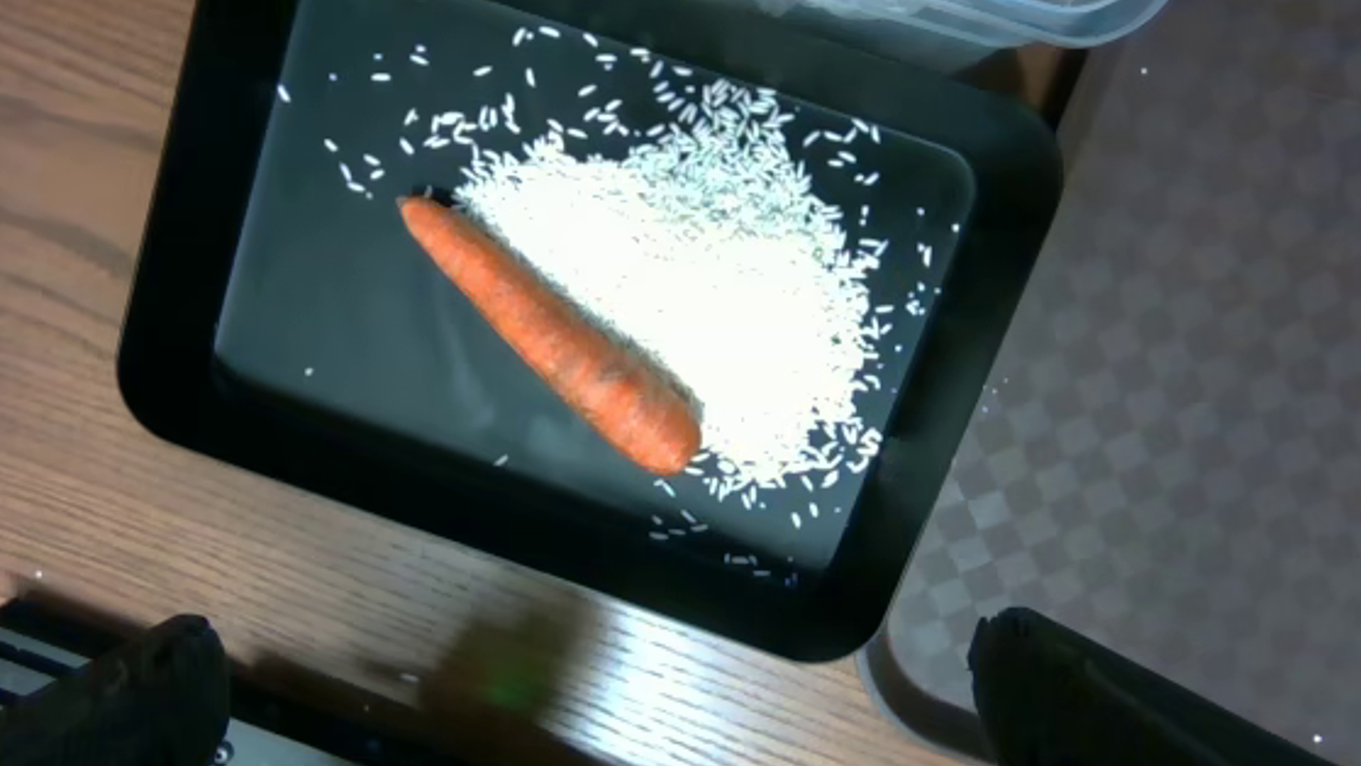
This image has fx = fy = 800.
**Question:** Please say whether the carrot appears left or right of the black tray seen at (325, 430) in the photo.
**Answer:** right

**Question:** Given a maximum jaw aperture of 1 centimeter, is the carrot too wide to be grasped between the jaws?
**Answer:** Yes.

